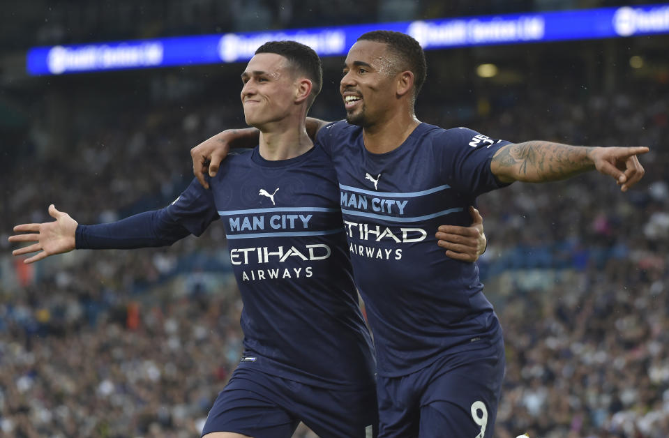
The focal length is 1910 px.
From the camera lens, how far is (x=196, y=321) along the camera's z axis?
40188 mm

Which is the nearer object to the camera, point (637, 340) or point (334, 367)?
point (334, 367)

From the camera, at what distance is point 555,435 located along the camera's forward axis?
25.7 metres

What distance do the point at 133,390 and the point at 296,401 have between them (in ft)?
86.4

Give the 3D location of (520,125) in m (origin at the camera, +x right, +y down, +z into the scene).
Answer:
(4.29, -2.15, 44.06)

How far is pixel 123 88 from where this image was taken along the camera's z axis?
61533mm

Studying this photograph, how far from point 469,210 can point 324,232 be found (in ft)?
3.71

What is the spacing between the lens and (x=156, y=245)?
33.9 ft

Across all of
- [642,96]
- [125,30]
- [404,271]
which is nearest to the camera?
[404,271]

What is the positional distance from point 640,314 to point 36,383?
42.7ft

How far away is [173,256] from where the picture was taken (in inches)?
1825

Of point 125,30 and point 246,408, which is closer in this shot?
point 246,408

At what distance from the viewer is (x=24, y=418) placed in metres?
34.6

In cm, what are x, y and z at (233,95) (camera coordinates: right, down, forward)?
(-299, -366, 5634)

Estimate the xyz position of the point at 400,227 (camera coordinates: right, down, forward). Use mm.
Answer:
(291, 38, 8383)

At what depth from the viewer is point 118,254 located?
48063 millimetres

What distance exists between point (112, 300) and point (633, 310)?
17.4m

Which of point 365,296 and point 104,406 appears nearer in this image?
point 365,296

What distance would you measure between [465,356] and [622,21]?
33.3 meters

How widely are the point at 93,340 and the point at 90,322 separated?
3.73 metres

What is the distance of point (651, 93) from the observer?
43.7 metres

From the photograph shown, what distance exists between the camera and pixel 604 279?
33655 mm

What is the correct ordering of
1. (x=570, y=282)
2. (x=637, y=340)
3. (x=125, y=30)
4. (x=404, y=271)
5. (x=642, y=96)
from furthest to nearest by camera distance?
(x=125, y=30) → (x=642, y=96) → (x=570, y=282) → (x=637, y=340) → (x=404, y=271)
